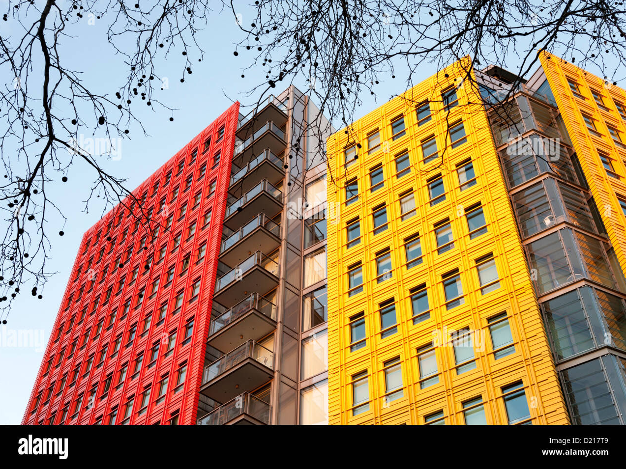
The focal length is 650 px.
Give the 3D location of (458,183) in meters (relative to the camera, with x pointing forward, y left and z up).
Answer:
(26.79, -5.98, 2.09)

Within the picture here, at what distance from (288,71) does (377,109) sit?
28.7 meters

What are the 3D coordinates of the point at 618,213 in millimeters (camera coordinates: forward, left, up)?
(23121, -10878, 752)

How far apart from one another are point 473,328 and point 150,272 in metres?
23.3

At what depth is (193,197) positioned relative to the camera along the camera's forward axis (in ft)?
136

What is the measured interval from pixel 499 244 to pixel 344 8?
1787cm

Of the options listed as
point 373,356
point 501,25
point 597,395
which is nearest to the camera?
point 501,25

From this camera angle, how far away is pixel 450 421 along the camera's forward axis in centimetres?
2028

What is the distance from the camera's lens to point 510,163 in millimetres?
26013

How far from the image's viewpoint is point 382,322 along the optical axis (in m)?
25.1

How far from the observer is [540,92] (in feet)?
99.8

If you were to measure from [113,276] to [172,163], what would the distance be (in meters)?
9.51

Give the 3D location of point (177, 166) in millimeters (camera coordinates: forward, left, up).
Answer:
(47160, 9808, 4958)

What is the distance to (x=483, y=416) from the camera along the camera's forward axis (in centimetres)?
1975

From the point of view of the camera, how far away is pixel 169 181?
152ft

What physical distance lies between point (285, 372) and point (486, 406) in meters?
10.0

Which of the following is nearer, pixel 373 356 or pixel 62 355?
pixel 373 356

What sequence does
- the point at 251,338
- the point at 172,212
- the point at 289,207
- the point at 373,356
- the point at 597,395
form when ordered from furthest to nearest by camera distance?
the point at 172,212 → the point at 289,207 → the point at 251,338 → the point at 373,356 → the point at 597,395

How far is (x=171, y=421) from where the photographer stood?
28362 mm

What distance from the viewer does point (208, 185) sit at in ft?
133

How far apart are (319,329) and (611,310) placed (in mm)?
12299

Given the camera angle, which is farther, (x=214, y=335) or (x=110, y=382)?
(x=110, y=382)

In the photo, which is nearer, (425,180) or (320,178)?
(425,180)
